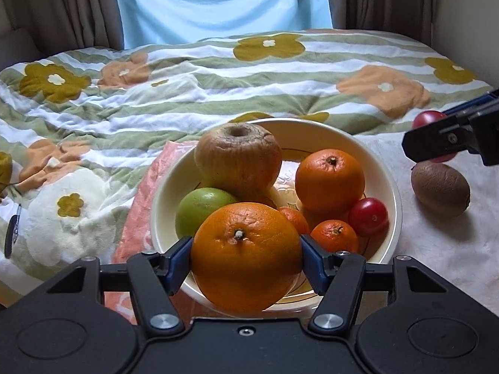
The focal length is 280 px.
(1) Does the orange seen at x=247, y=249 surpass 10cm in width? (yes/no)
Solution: no
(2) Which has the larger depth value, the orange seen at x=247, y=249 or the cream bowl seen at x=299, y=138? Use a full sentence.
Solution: Seen from the camera, of the orange seen at x=247, y=249 and the cream bowl seen at x=299, y=138 the further one is the cream bowl.
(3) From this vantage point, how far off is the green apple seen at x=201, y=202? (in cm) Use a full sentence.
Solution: The green apple seen at x=201, y=202 appears at a camera distance of 19.0cm.
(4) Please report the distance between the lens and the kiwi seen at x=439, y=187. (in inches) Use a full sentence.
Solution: The estimated depth of the kiwi seen at x=439, y=187 from the camera is 8.0in.
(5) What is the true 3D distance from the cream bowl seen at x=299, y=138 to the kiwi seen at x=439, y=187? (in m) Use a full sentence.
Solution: The kiwi seen at x=439, y=187 lies at a distance from the cream bowl seen at x=299, y=138 of about 0.147m.
